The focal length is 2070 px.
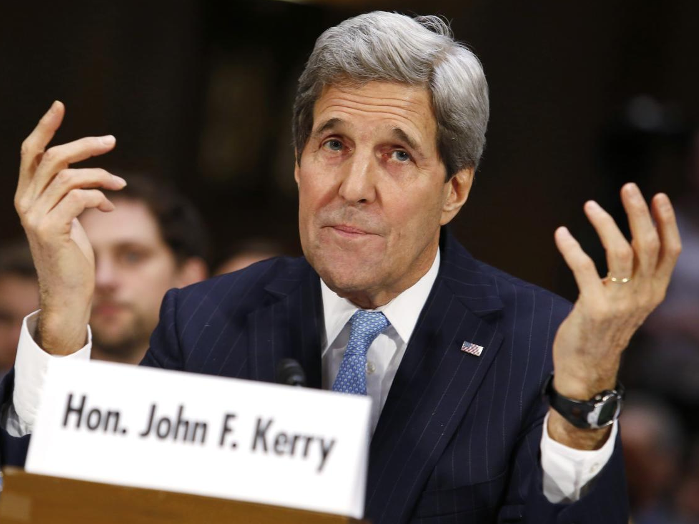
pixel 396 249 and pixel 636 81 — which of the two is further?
pixel 636 81

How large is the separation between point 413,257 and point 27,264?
5.06 meters

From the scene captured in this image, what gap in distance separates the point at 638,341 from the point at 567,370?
695 cm

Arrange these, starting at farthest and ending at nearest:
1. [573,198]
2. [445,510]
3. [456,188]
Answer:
[573,198], [456,188], [445,510]

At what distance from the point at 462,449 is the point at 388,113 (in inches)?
26.9

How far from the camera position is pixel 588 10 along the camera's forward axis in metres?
11.4

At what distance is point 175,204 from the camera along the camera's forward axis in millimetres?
7852

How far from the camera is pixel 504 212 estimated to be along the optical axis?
38.1 feet

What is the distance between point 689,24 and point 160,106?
3089mm

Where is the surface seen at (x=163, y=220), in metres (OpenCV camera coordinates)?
(-0.69, -0.16, 7.72)

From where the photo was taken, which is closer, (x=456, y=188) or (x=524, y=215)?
(x=456, y=188)

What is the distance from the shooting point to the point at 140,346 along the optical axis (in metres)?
7.20

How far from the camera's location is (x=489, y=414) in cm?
393

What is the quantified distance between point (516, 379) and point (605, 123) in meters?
7.31

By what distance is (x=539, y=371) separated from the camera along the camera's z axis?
4.03 meters

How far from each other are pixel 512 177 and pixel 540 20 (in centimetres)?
88

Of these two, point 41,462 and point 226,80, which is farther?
point 226,80

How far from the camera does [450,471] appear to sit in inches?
149

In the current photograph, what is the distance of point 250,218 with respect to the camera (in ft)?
40.8

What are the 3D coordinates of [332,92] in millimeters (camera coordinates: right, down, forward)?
(-34, -342, 4187)

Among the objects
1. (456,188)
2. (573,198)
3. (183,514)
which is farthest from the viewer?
(573,198)

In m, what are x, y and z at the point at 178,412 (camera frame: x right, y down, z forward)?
(-0.24, 0.21, 2.91)

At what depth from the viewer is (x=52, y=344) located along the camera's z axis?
3.84m
